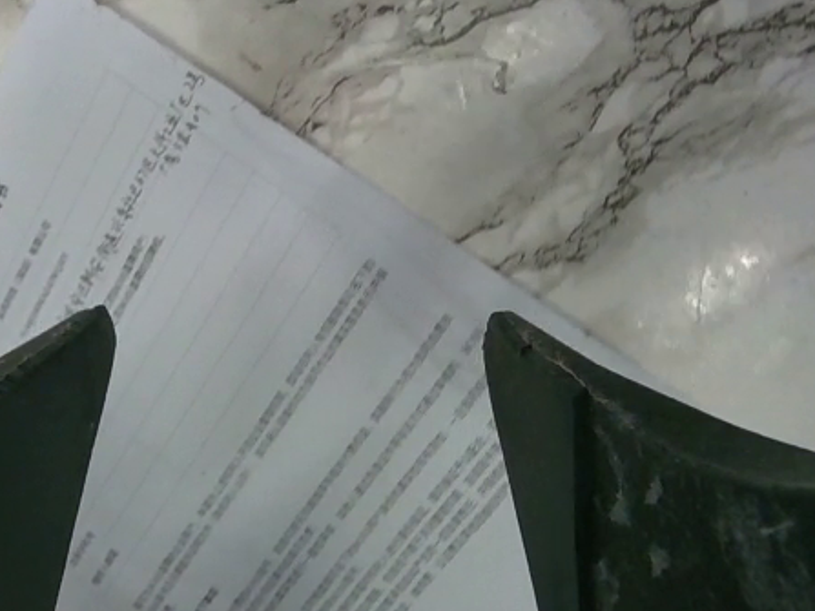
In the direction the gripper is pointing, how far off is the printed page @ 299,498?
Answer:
Approx. 9 mm
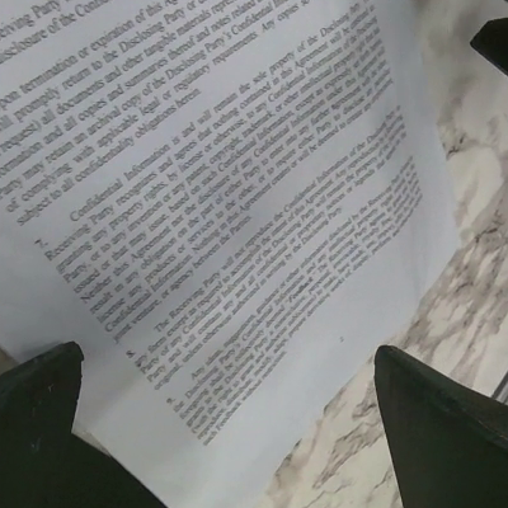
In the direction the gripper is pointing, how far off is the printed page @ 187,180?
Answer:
Approx. 53 mm
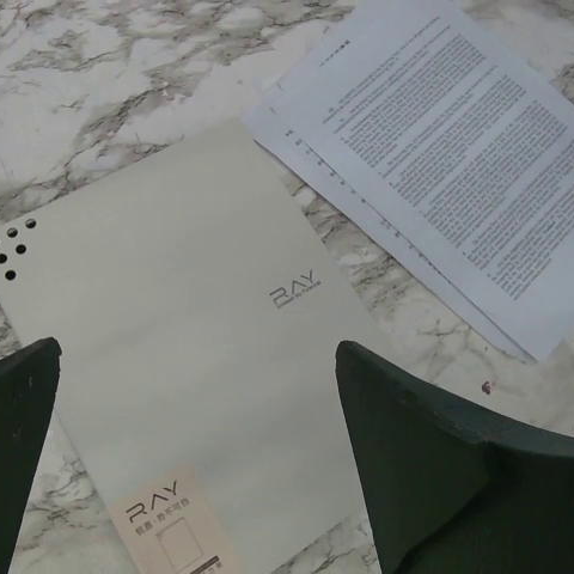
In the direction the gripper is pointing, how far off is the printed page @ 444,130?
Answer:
Approx. 285 mm
